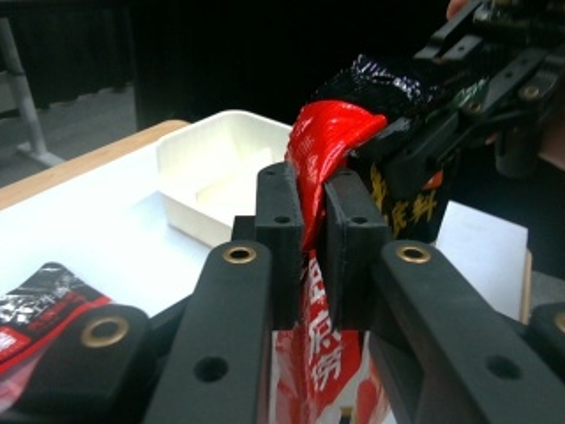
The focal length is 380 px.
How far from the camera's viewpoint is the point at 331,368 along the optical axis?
0.399 feet

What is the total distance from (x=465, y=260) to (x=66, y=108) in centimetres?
248.0

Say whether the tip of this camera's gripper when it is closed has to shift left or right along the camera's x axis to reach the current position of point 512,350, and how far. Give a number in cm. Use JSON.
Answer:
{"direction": "right", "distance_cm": 2.6}

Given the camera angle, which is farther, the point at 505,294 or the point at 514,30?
the point at 505,294

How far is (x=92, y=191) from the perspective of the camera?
460mm

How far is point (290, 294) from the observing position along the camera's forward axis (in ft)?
0.280

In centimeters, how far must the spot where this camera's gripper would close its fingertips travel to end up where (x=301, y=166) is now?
1.3

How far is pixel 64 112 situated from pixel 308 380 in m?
2.570

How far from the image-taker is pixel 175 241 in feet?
1.309

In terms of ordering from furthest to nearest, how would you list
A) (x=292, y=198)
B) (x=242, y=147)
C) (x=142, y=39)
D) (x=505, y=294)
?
(x=142, y=39), (x=242, y=147), (x=505, y=294), (x=292, y=198)

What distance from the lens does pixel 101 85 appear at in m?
2.469

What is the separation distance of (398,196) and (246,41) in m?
1.229

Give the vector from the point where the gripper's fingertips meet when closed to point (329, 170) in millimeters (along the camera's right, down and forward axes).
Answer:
(9, -7, 0)

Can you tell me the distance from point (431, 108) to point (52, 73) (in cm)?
256.3

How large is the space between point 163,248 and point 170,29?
123.3cm

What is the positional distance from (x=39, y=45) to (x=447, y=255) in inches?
95.22

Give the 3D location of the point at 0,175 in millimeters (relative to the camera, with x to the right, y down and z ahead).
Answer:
(-1225, -157, 1648)

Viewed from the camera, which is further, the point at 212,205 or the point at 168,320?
the point at 212,205

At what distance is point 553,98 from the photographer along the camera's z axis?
164mm

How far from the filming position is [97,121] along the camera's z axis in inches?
86.07

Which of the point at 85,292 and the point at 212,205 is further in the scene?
the point at 212,205

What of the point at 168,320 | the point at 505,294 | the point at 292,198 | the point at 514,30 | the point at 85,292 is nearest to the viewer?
the point at 168,320

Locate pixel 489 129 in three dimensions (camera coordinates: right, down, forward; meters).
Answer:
(0.088, -0.035, 0.162)

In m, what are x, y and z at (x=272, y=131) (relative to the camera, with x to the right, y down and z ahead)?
(-0.011, -0.092, 0.440)

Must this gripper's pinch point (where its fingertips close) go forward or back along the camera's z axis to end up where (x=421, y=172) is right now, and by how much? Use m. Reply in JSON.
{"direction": "forward", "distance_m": 0.055}

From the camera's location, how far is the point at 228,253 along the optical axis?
7.7 cm

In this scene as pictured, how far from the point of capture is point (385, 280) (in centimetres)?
7.2
